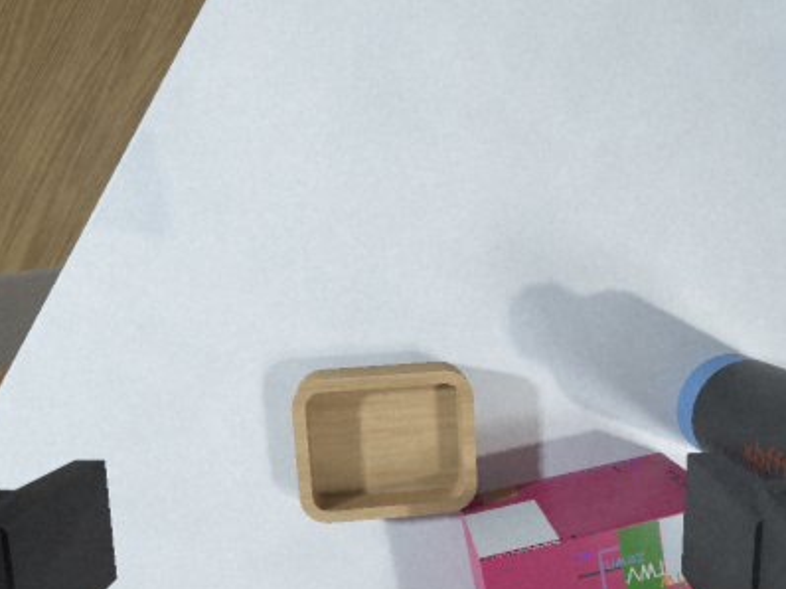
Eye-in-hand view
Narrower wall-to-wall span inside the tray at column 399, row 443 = 52 millimetres
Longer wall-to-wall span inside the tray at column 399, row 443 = 65 millimetres
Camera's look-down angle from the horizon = 84°
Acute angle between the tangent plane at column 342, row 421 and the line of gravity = 90°
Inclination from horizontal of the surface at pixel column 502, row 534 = 90°
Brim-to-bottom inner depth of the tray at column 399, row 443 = 15 millimetres
